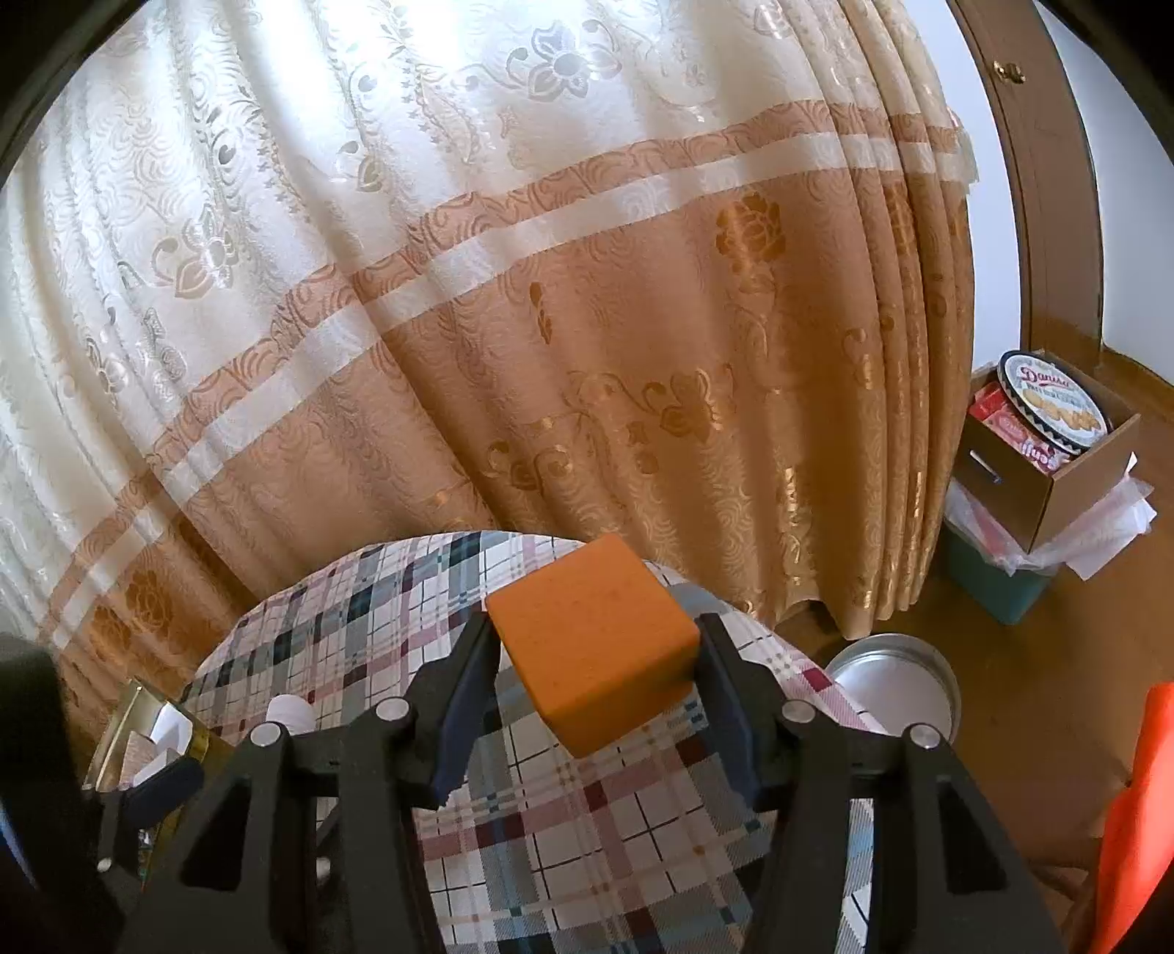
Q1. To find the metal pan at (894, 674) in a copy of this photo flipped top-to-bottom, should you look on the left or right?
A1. right

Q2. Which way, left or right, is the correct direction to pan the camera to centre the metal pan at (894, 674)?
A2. right

